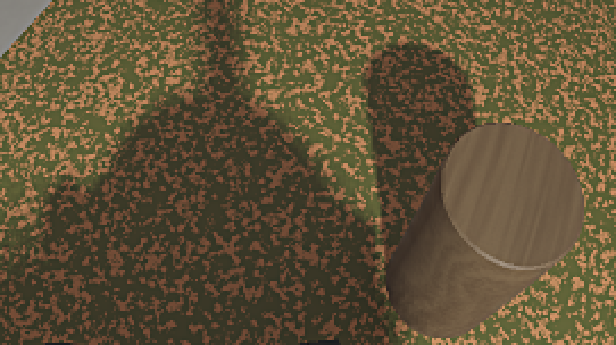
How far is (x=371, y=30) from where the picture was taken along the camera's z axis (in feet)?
0.983

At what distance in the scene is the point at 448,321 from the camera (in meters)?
0.197

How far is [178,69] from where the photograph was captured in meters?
0.278

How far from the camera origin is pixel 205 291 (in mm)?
222

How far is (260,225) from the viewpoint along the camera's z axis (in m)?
0.238

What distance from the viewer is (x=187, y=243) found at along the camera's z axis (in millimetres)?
232

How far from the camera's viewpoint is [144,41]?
0.287 metres

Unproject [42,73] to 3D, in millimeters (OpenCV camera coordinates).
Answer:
(-142, -54, 272)

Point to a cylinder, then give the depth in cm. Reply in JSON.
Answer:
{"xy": [485, 230], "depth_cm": 15.4}

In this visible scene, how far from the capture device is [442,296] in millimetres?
183
